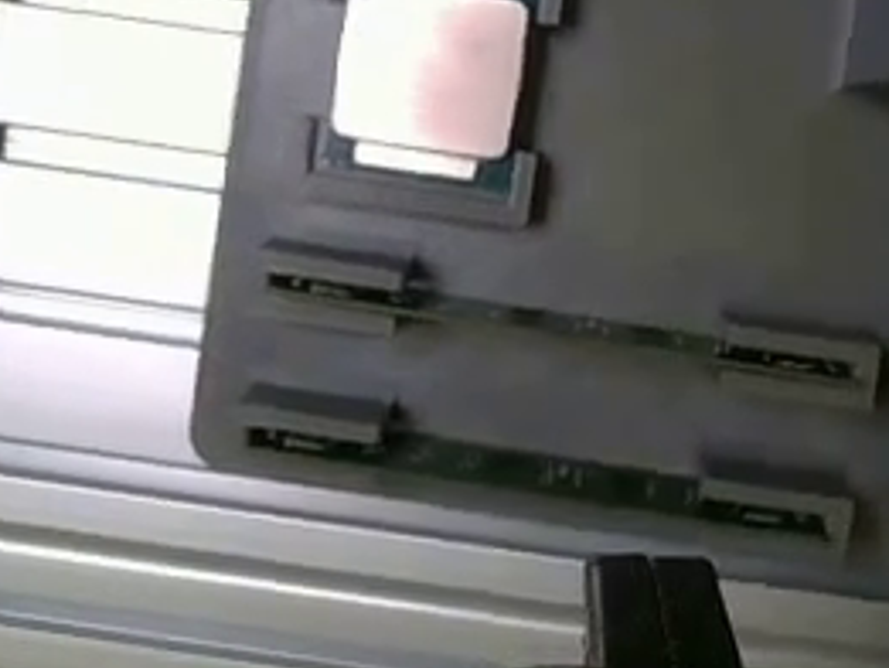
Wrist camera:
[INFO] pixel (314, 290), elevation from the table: 3 centimetres
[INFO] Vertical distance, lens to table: 33 centimetres
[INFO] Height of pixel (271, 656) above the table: 0 centimetres
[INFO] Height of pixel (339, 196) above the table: 2 centimetres
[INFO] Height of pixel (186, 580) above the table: 0 centimetres
